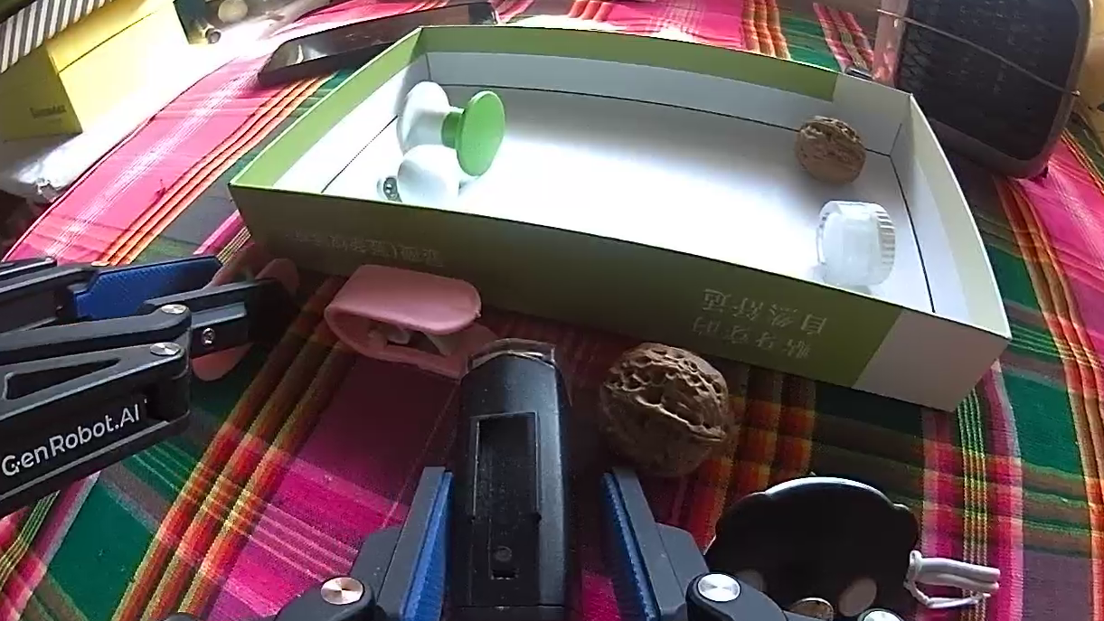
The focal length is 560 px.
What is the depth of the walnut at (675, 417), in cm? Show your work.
True size: about 2.9 cm
Edges: (610, 369), (715, 447)
Size in pixels = sqrt((715 - 610)^2 + (447 - 369)^2) = 131 px
Depth = focal length * true size / size in pixels = 560 * 2.9 / 131 = 12.4 cm
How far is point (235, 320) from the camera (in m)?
0.139
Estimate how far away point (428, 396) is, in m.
0.149
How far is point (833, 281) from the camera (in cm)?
16.2
